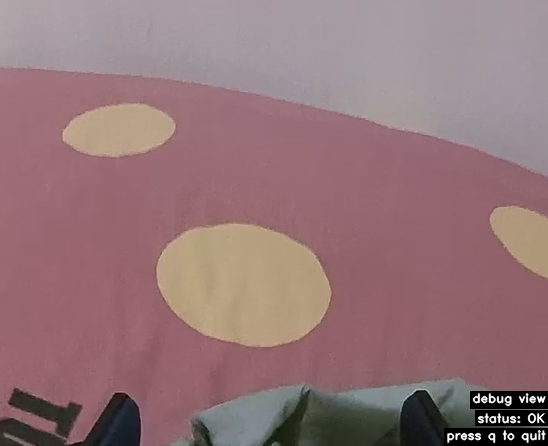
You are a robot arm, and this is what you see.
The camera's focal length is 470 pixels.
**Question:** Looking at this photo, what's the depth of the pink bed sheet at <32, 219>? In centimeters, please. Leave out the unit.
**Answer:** 30.1

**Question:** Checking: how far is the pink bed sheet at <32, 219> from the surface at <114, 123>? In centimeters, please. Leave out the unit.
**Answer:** 15.4

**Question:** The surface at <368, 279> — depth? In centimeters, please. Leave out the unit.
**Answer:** 29.2

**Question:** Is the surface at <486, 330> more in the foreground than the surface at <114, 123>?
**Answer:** Yep

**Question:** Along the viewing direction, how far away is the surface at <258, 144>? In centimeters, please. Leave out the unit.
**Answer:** 41.3

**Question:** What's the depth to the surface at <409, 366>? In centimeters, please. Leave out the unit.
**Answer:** 24.1

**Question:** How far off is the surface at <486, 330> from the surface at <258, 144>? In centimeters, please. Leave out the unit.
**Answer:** 24.7

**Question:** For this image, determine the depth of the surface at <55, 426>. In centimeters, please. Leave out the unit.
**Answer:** 18.5

